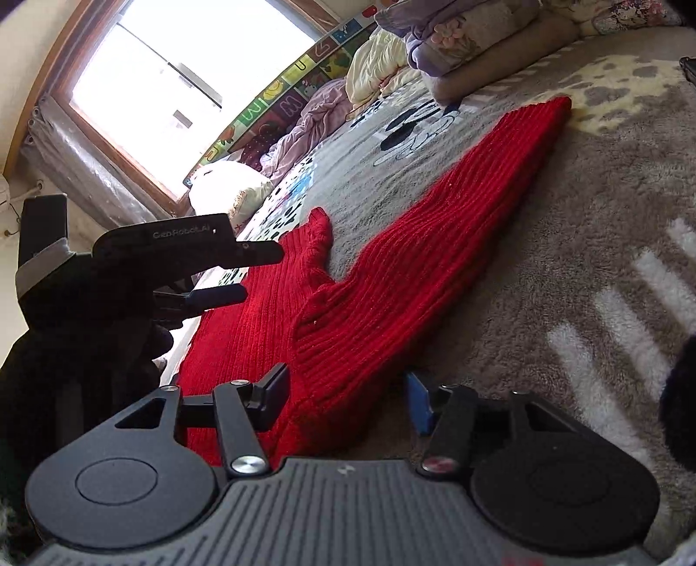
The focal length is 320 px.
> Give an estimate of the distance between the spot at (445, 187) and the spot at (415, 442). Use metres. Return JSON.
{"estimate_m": 0.160}
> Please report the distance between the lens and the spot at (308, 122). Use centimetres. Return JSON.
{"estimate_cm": 124.8}
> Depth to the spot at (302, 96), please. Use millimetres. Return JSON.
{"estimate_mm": 1518}
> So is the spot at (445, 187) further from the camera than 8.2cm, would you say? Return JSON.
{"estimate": true}
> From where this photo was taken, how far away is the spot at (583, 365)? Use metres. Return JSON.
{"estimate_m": 0.088}
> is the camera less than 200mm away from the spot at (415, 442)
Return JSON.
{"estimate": true}
